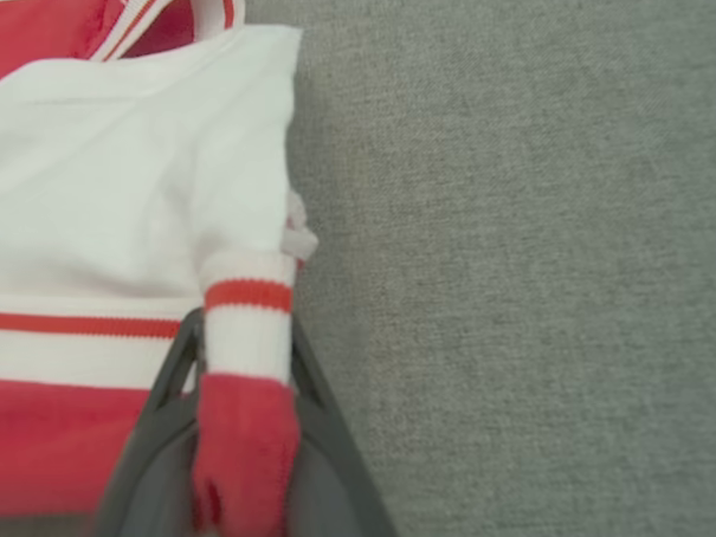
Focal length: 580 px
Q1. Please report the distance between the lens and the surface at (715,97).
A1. Maybe 16.8 cm.

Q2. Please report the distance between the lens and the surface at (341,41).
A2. Maybe 18.9 cm.

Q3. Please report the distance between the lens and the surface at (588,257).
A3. Maybe 14.5 cm.

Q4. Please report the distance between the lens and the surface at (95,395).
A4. Maybe 11.6 cm.

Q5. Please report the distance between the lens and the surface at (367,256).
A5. Maybe 14.6 cm.

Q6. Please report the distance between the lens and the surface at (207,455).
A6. Maybe 7.2 cm.

